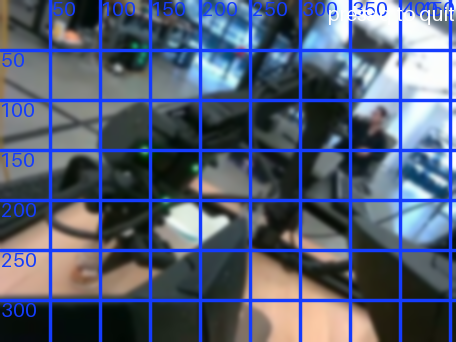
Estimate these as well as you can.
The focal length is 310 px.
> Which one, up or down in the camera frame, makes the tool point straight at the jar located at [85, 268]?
Down.
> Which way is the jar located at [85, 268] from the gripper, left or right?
Left.
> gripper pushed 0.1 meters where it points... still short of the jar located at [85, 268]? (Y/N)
Y.
